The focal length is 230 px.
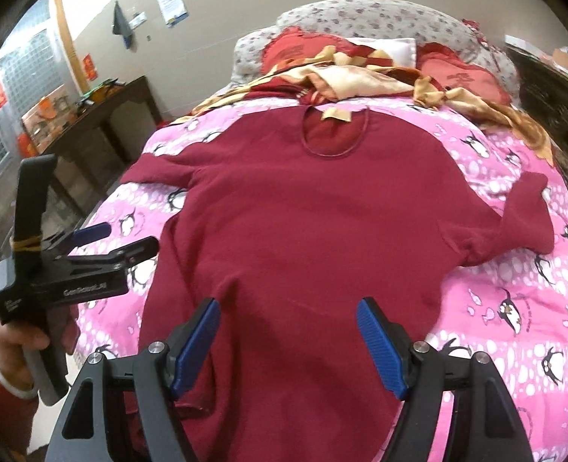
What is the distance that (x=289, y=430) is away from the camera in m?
0.129

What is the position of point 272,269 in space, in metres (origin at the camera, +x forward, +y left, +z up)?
(0.231, 0.012, -0.038)

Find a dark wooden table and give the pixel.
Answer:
(100,111)

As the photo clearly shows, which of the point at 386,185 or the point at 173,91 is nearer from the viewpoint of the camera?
the point at 386,185

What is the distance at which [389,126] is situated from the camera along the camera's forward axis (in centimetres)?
28.1

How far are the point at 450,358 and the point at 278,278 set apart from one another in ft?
0.578

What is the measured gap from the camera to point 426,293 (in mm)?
172

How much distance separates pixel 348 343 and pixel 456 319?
10.7 centimetres

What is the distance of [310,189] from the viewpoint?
0.276 meters

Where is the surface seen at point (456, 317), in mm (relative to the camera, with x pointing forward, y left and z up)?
(159, -159, -78)

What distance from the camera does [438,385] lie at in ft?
0.155

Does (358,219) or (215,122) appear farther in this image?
(215,122)

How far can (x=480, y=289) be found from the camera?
175mm

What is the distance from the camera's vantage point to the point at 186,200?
31.8 centimetres

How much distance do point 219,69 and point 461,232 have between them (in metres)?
1.578

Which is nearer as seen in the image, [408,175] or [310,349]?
[310,349]

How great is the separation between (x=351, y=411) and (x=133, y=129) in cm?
236.7

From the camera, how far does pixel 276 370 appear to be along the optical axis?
165 mm
